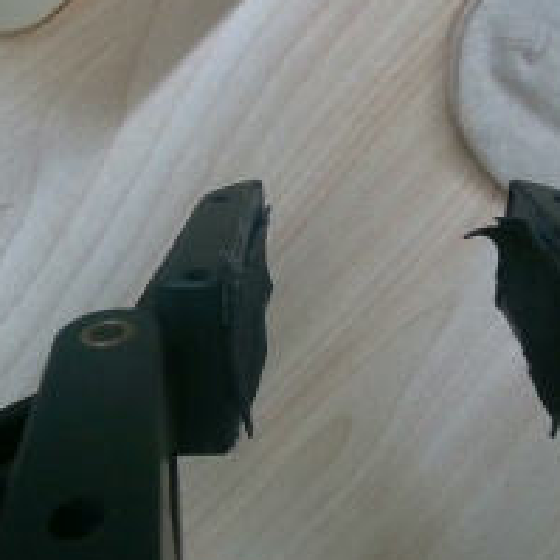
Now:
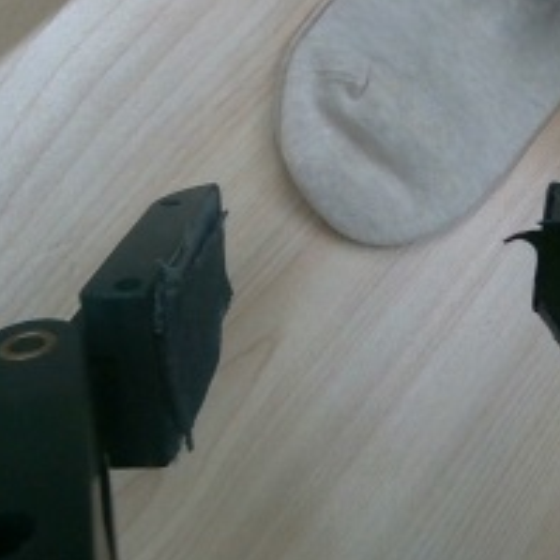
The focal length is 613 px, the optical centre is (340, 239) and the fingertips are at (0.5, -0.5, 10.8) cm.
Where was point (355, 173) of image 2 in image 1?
[531, 139]
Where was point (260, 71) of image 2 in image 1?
[432, 42]
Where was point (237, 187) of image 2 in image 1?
[413, 155]
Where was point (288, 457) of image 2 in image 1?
[468, 413]
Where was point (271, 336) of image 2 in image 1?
[449, 297]
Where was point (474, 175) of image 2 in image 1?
out of view
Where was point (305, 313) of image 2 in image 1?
[481, 276]
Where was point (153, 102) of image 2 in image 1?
[333, 77]
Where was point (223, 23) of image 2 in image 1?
out of view
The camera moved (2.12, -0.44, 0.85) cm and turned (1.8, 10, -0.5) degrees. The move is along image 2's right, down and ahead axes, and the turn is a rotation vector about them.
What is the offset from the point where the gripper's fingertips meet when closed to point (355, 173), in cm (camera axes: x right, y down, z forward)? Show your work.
Same point in image 1: (531, 139)
Lens distortion: small
With the camera's turn undone = (531, 139) rotated by (-1.8, -10, 0.5) degrees = (419, 163)
Parallax in x = 419 - 355 = 64 px
Pixels from centre = 419 - 340 = 79 px
Depth = (focal length * move right - pixels from centre * move ahead) / parallax = (613 * 2.12 - 79 * 0.85) / 64 = (1299.56 - 67.15) / 64 = 1232.41 / 64 = 19.3 cm
Right of the camera = (x - centre x) * depth / focal length = (355 - 340) * 19.3 / 613 = 0.5 cm
Down from the camera = (y - centre y) * depth / focal length = (173 - 239) * 19.3 / 613 = -2.1 cm
Offset = (right, down, depth) - fingertips = (0.5, -2.1, 19.3) - (0.5, -0.5, 10.8) = (0.0, -1.6, 8.5) cm
Is that point where the fingertips would close? no
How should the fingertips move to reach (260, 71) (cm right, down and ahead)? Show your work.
Same point in image 1: (432, 42)
Lens distortion: small
With the camera's turn undone = (432, 42) rotated by (-1.8, -10, 0.5) degrees = (326, 65)
Parallax in x = 326 - 260 = 66 px
Pixels from centre = 326 - 340 = -14 px
Depth = (focal length * move right - pixels from centre * move ahead) / parallax = (613 * 2.12 - (-14) * 0.85) / 66 = (1299.56 - (-11.9)) / 66 = 1311.46 / 66 = 19.9 cm
Right of the camera = (x - centre x) * depth / focal length = (260 - 340) * 19.9 / 613 = -2.6 cm
Down from the camera = (y - centre y) * depth / focal length = (71 - 239) * 19.9 / 613 = -5.5 cm
Offset = (right, down, depth) - fingertips = (-2.6, -5.5, 19.9) - (0.5, -0.5, 10.8) = (-3.1, -5.0, 9.1) cm
Is that point where the fingertips would close? no
